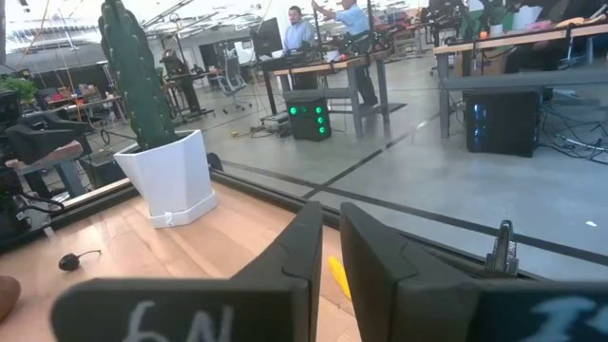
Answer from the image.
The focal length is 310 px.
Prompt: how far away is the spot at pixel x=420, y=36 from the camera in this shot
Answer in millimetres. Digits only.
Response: 3794

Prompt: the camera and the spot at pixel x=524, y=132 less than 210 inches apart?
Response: yes

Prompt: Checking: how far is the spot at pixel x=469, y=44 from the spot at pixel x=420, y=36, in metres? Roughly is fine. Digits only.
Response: 1.84

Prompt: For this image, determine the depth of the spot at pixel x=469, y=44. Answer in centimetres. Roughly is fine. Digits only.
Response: 215

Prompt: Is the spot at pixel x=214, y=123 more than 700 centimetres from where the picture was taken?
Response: no

